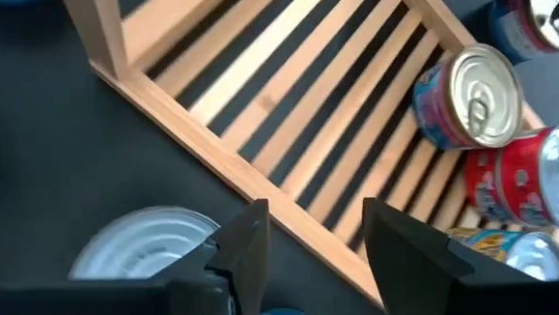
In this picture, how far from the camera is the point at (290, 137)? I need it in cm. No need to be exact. About 24 cm.
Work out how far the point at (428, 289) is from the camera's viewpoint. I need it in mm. About 64 mm.
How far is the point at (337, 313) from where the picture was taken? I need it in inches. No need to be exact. About 9 in.
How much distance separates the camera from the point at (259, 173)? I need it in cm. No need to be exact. About 21 cm.
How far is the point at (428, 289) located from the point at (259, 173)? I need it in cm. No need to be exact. About 15 cm.
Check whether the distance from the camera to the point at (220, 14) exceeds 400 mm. No.
